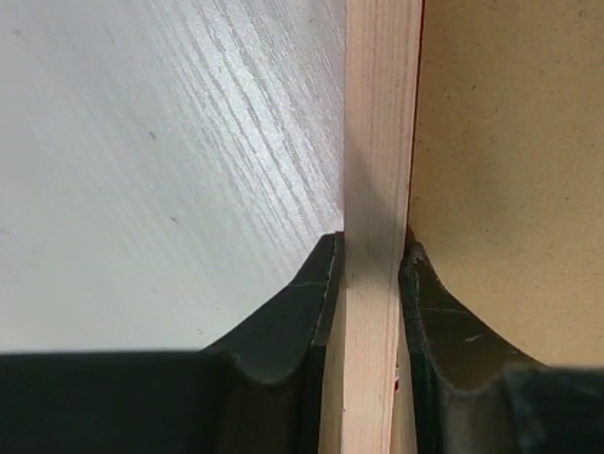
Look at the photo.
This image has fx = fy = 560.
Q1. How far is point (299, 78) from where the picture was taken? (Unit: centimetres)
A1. 13.4 centimetres

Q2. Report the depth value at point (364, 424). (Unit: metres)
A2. 0.172 metres

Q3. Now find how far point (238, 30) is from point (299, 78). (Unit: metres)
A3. 0.018 metres

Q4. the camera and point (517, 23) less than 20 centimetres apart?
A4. yep

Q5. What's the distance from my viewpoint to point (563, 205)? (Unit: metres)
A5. 0.140 metres

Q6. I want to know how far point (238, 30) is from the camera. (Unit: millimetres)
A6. 130 millimetres

